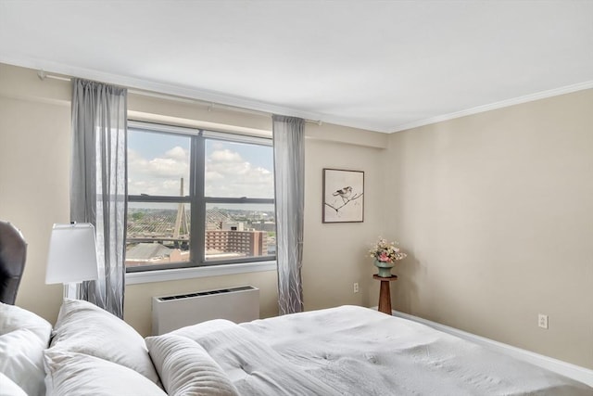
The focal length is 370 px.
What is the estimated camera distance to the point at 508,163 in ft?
11.7

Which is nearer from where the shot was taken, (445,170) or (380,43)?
(380,43)

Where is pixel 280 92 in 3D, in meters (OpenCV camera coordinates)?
(-0.15, -0.97, 3.38)

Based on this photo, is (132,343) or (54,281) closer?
(132,343)

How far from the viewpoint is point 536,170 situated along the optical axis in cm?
335

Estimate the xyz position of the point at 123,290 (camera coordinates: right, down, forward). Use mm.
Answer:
(-1392, 747, 2953)

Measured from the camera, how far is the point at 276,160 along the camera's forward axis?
3.83 metres

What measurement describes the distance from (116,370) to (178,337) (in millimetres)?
479

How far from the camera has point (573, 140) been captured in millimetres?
3107

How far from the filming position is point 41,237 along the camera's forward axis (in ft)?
9.29

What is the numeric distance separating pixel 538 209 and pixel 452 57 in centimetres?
172

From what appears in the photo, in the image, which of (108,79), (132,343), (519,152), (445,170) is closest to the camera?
(132,343)

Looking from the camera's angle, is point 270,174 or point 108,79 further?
point 270,174

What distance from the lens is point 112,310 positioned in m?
2.88

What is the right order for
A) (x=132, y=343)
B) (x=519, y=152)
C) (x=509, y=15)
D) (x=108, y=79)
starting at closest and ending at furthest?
1. (x=132, y=343)
2. (x=509, y=15)
3. (x=108, y=79)
4. (x=519, y=152)

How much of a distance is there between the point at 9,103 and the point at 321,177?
9.83 ft

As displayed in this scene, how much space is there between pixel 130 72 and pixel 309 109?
5.96 ft

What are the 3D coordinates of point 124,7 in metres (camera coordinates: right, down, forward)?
(-0.92, -1.01, 1.96)

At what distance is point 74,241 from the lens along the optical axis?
2328mm

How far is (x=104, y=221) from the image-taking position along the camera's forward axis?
287 cm

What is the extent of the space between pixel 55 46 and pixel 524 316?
4369mm

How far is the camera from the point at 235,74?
294cm

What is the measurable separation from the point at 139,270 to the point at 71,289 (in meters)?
0.85
